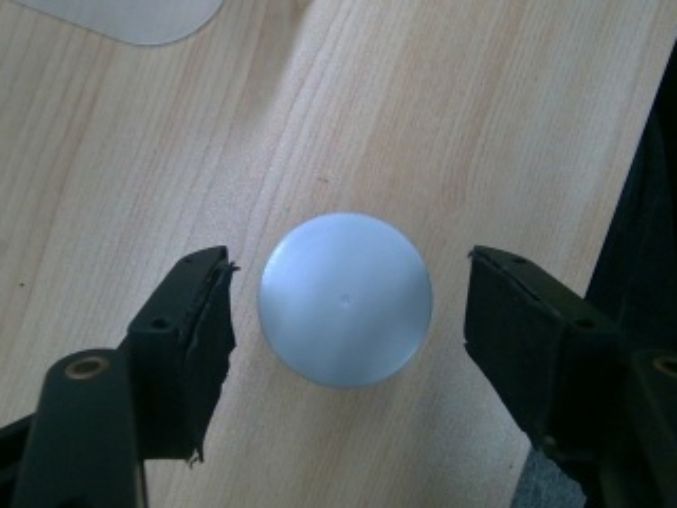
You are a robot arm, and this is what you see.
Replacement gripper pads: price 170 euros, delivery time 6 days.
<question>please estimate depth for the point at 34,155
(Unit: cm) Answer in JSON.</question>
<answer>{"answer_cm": 15.3}</answer>
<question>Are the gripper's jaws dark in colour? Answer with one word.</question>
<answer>Yes</answer>
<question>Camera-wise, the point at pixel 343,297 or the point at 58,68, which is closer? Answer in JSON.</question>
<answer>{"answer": "point at pixel 343,297"}</answer>
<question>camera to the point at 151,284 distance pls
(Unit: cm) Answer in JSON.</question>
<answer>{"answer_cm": 15.5}</answer>
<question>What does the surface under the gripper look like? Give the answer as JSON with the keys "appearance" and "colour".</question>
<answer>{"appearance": "wood grain", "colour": "light tan"}</answer>
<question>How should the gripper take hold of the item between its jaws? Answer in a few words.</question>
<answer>Close gently on opposite sides</answer>
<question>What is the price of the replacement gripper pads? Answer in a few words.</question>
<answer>170 euros</answer>
